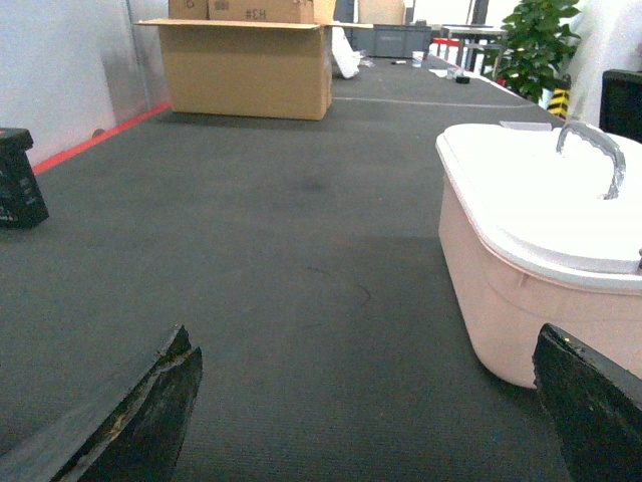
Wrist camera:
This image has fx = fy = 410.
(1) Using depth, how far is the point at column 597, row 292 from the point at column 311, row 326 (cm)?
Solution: approx 25.7 centimetres
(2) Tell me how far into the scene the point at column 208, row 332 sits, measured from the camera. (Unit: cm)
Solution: The camera is 40.9 centimetres from the point at column 208, row 332.
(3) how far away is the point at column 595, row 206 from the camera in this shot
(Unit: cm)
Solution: 31.3 centimetres.
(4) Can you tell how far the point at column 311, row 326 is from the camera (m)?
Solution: About 0.422 metres.
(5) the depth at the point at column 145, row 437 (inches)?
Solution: It's about 3.0 inches away.
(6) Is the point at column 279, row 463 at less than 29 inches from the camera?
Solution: yes
